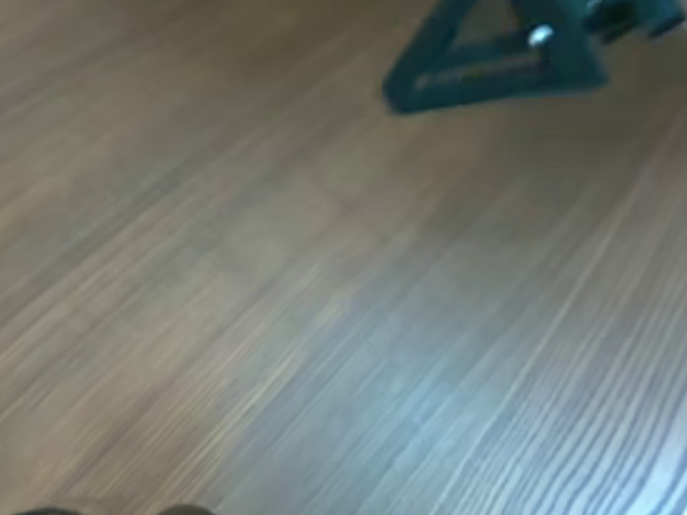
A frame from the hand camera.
The distance from the camera to point 625,421 comes out to 58.9 centimeters.
Depth comparison of point 475,468 and point 350,76: the farther is point 350,76.
The camera is separated from point 261,373 by 51.2 centimeters.
From the viewpoint of this photo, point 585,348 is 61.5 centimeters away.
Along the camera's viewing axis, point 116,88 is 60.9 centimeters out.
